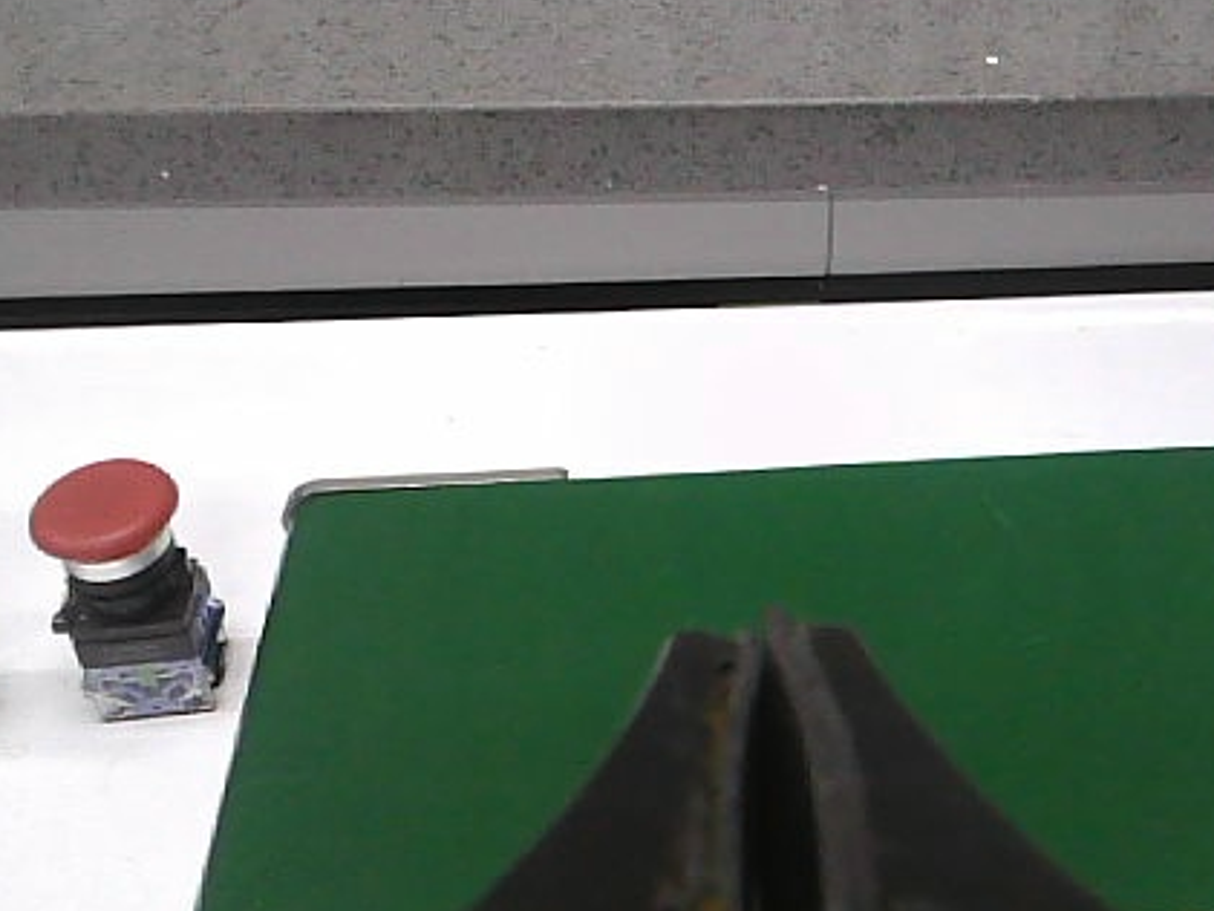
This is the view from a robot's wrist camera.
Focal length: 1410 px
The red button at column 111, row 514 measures 3.8 cm across.
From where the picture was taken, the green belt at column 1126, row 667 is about 35.4 cm away.
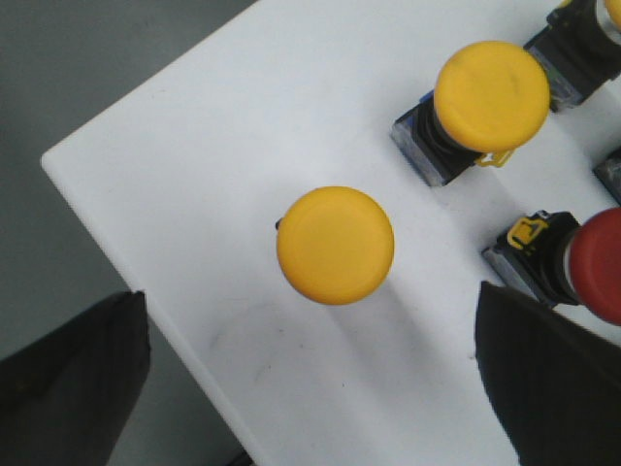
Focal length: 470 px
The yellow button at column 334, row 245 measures 3.8 cm across.
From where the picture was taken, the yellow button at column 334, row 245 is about 15.0 cm away.
